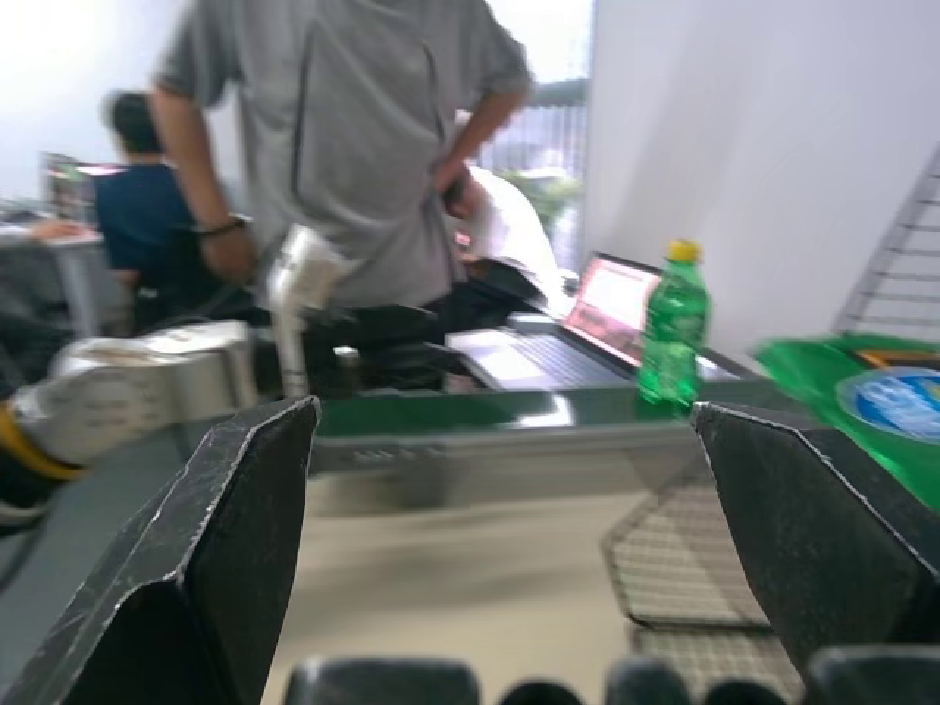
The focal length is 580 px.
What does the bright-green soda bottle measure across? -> Around 0.050 m, I'd say.
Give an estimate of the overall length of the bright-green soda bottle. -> 0.143 m end to end.
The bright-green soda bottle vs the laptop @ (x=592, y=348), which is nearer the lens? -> The closer one is the bright-green soda bottle.
